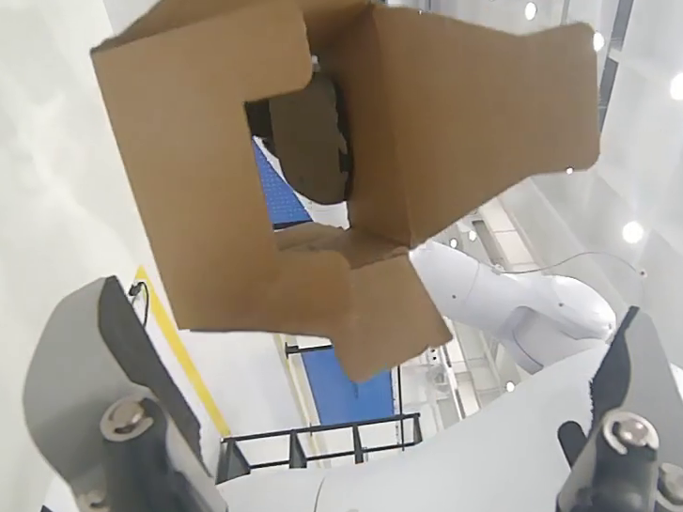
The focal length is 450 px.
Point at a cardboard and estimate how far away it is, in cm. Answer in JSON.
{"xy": [457, 111], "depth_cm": 13.1}
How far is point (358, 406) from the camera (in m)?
4.38
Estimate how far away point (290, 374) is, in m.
4.42
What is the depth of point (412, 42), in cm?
13.0
